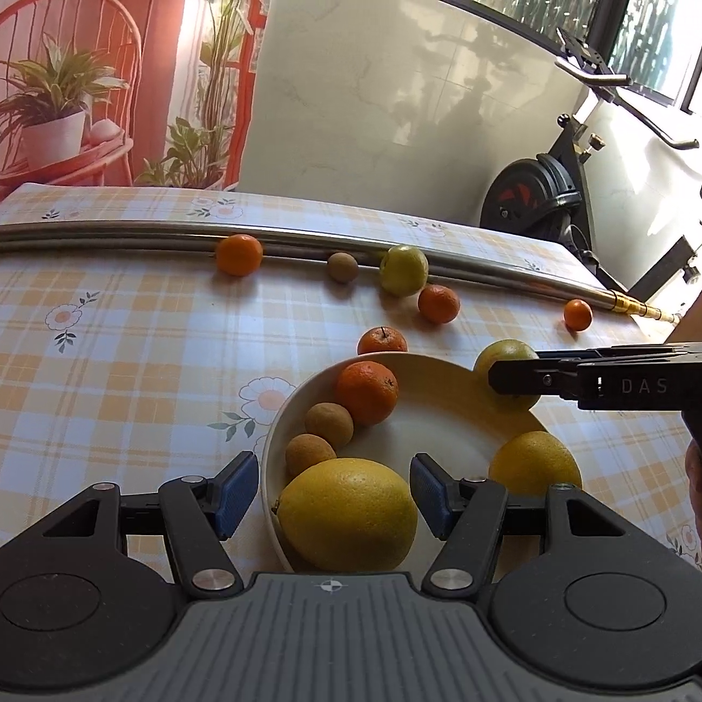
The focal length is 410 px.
How wide is the small orange at (x=238, y=252), for grasping purposes in metres? Number only.
0.040
Who is nearer to the camera, the lemon at (x=533, y=461) or the small orange at (x=238, y=252)?
lemon
